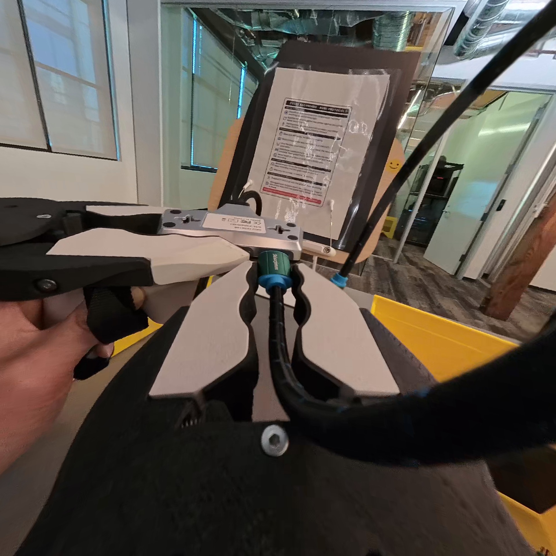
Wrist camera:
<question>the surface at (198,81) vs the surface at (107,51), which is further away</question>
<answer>The surface at (198,81) sits farther back.</answer>
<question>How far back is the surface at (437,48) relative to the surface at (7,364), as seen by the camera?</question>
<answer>Around 2.2 m deeper.</answer>
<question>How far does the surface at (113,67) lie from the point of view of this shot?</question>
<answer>Somewhere near 2.5 m.</answer>
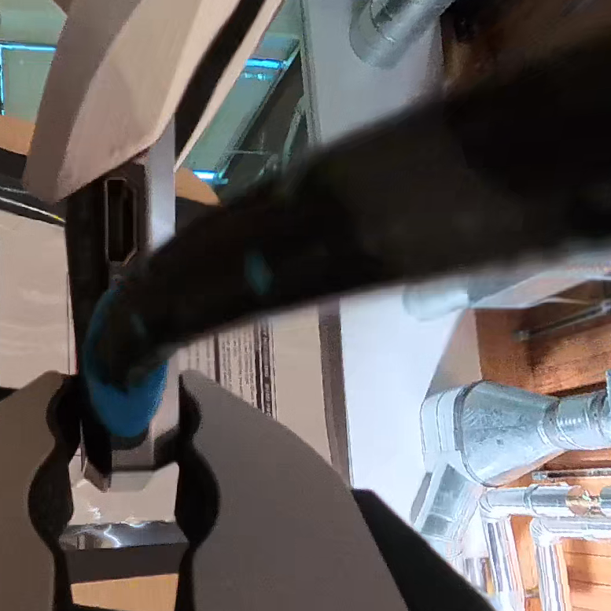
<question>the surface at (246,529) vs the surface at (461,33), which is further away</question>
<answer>The surface at (461,33) sits farther back.</answer>
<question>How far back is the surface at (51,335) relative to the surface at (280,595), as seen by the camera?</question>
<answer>Around 0.3 m deeper.</answer>
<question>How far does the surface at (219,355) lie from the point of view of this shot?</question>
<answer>Somewhere near 0.5 m.</answer>
